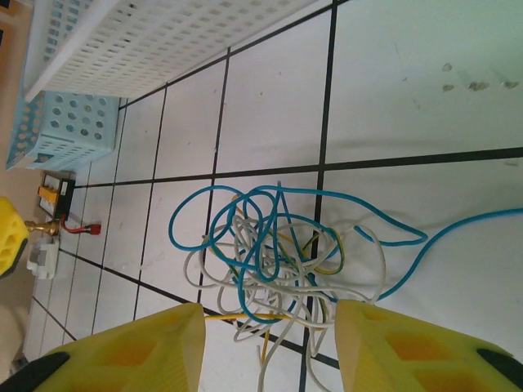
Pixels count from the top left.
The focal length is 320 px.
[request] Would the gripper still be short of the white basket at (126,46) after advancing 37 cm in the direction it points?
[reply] No
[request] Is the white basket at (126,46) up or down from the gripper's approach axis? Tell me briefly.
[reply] Go up.
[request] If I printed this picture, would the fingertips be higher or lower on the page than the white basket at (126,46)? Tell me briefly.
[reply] The fingertips are lower in the picture.
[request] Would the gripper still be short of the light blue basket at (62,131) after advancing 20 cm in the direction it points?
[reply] Yes
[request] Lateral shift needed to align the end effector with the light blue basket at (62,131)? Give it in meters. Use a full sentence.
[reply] The off-center distance of the light blue basket at (62,131) from the gripper centerline is 0.227 m to the left.
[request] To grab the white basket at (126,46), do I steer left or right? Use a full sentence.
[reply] Relative to the end effector, the white basket at (126,46) falls on the left.
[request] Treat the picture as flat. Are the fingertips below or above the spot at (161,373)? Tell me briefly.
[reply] The fingertips appear above the spot at (161,373) in the picture.
